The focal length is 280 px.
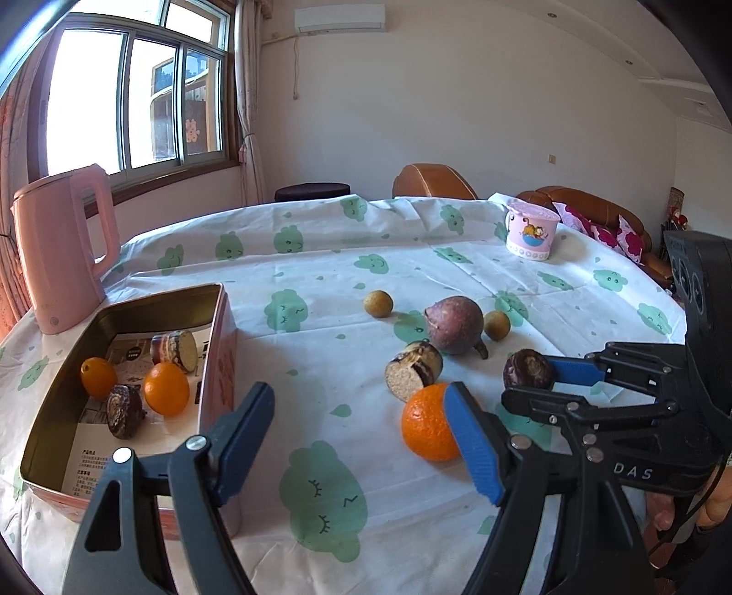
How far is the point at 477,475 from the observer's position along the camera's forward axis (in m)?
0.072

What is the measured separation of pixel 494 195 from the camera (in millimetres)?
557

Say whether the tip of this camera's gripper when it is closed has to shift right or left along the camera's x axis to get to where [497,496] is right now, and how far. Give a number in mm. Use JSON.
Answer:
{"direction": "right", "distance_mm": 39}

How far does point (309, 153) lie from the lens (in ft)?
7.181

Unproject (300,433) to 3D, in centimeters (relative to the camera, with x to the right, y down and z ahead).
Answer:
(-3.5, 7.4, 15.9)

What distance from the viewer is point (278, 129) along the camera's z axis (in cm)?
205.4

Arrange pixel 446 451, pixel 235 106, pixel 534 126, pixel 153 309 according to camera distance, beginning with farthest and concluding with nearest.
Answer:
pixel 534 126, pixel 235 106, pixel 153 309, pixel 446 451

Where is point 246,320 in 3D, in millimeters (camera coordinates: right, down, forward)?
(-109, 7, 257)

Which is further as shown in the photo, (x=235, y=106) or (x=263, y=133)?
(x=263, y=133)

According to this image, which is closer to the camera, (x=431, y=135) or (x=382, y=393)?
(x=382, y=393)

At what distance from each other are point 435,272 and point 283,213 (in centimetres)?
24.9

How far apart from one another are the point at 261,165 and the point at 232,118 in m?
0.524

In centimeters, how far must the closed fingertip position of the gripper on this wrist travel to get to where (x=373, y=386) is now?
6.5

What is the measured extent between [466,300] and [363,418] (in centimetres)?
11.8

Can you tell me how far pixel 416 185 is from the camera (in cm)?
143.7

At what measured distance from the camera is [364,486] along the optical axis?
0.129 m

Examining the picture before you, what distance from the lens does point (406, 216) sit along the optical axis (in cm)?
44.3

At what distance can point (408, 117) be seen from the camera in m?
1.980

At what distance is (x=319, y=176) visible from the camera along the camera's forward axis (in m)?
2.305

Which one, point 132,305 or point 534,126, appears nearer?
point 132,305

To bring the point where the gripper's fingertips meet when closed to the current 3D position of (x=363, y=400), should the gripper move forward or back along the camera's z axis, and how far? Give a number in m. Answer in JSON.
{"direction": "forward", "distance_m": 0.052}

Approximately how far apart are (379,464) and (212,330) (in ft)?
0.441

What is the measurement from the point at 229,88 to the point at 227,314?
241.8 centimetres

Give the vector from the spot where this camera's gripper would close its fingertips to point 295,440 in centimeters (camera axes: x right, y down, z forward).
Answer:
(-3.7, 4.2, 2.3)

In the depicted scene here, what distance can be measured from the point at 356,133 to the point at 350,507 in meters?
2.584

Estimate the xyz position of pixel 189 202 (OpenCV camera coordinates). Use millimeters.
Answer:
(-1059, -692, 1426)

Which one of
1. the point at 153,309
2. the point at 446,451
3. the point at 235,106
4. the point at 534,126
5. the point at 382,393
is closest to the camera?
the point at 446,451
